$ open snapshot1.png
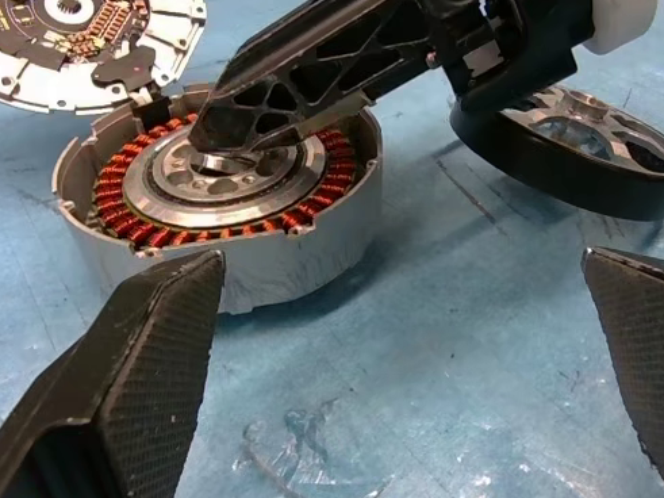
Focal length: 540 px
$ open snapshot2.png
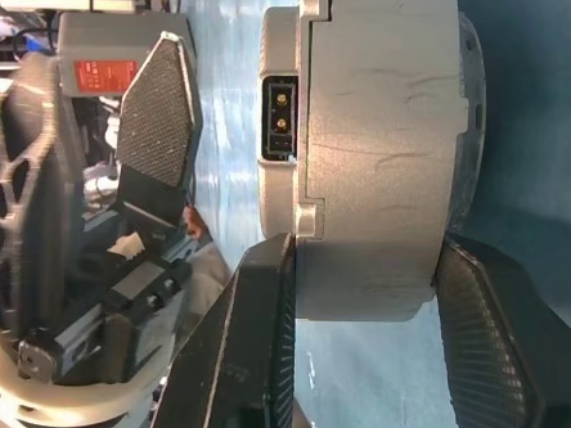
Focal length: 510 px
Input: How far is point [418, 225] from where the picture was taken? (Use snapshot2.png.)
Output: Approximately 87 mm
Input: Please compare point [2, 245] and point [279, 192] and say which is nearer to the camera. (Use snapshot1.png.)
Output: Point [279, 192]
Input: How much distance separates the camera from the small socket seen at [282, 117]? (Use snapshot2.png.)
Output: Approximately 93 mm
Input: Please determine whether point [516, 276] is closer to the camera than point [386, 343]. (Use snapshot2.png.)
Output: Yes
